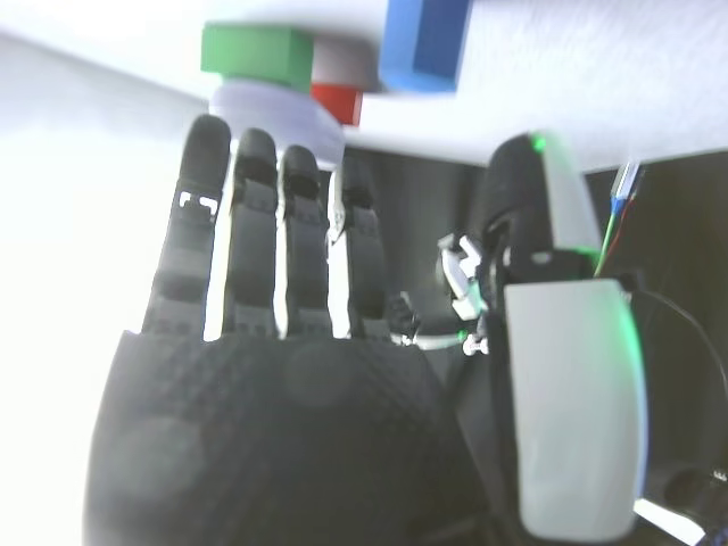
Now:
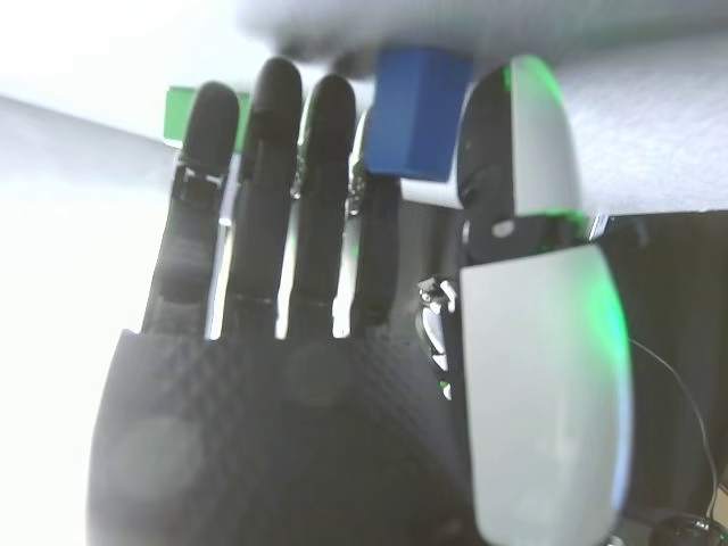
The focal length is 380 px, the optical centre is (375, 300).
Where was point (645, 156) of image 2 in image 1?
[661, 75]
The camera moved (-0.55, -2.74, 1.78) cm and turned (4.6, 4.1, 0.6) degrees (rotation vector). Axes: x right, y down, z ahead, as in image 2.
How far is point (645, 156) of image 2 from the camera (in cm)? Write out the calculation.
In image 1: (661, 75)
Lens distortion: too large to triangulate
Depth ≈ 18.5 cm
